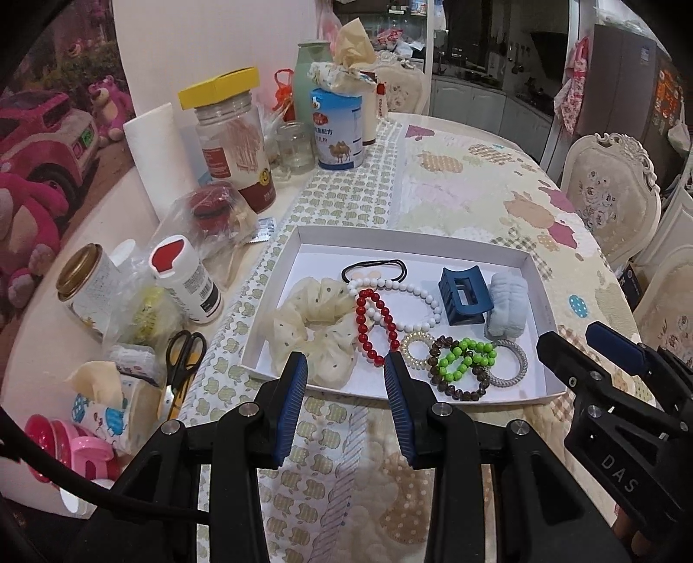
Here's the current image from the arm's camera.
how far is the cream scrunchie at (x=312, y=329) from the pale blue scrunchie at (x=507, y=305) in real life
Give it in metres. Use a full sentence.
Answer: Taking depth into account, the pale blue scrunchie at (x=507, y=305) and the cream scrunchie at (x=312, y=329) are 0.213m apart.
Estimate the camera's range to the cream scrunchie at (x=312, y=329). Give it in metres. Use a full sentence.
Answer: From where the picture was taken, the cream scrunchie at (x=312, y=329) is about 0.269m away.
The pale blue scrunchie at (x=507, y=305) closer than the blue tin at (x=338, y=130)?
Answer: Yep
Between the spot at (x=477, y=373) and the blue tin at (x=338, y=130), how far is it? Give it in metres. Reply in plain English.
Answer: Straight-line distance, the blue tin at (x=338, y=130) to the spot at (x=477, y=373): 0.466m.
